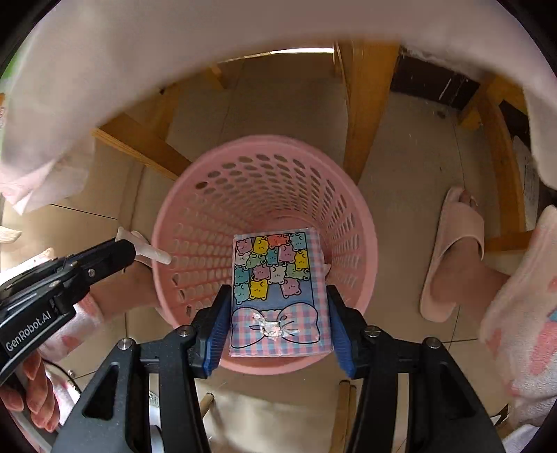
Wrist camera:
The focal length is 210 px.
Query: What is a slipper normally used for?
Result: It is worn on the foot, usually indoors.
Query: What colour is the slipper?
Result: Pink
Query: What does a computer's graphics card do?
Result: It processes and renders images for display on a screen.
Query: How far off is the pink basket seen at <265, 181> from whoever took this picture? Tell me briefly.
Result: It's 28.6cm away.
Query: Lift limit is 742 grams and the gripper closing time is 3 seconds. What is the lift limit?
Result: The lift limit is 742 grams.
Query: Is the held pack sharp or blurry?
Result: Fairly sharp
